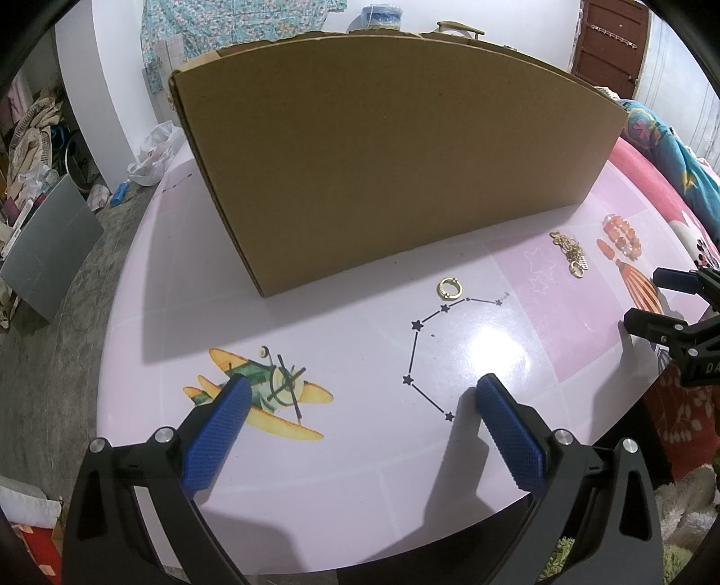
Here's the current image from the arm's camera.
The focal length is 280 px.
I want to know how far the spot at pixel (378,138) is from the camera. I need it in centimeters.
8.6 cm.
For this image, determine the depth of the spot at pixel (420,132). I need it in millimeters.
89 mm.
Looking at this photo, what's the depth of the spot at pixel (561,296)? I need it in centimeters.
14.2 cm.
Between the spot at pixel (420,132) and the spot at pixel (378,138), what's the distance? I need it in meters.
0.017 m.
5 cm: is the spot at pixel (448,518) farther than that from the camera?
Yes.
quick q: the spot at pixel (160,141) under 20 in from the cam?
No.
